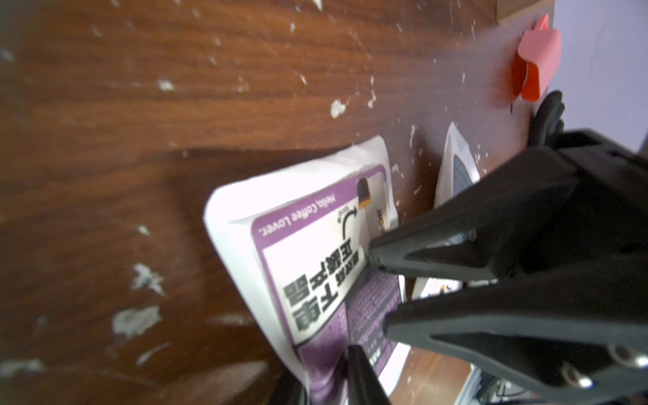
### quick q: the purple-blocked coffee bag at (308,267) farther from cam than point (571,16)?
no

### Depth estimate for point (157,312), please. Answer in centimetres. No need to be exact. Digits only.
6

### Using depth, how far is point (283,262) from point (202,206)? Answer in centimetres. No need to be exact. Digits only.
3

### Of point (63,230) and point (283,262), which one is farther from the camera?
point (283,262)

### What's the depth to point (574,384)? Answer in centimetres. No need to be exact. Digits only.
8

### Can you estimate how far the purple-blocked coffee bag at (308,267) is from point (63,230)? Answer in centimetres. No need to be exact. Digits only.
6

